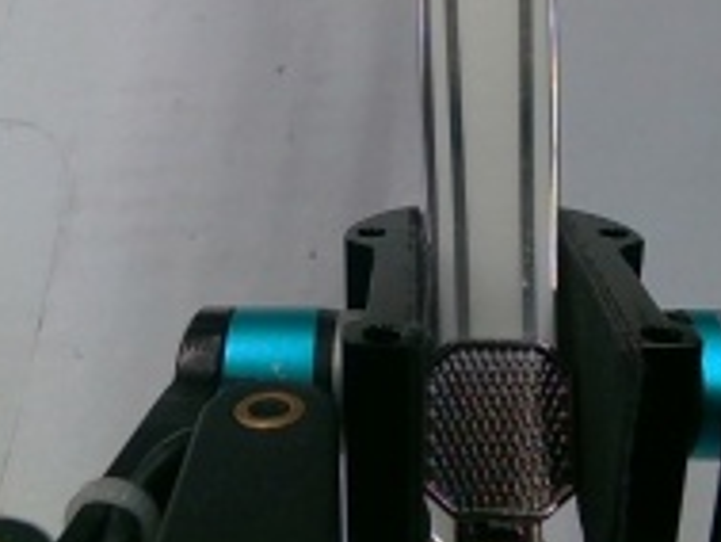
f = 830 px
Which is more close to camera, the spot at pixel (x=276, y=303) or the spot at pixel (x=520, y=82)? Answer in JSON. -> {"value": "spot at pixel (x=520, y=82)"}
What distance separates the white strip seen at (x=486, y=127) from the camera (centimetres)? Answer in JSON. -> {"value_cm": 8.6}
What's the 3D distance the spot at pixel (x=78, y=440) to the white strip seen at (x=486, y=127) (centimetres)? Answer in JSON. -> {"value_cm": 18.6}
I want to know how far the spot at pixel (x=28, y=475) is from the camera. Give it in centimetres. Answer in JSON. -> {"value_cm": 23.4}
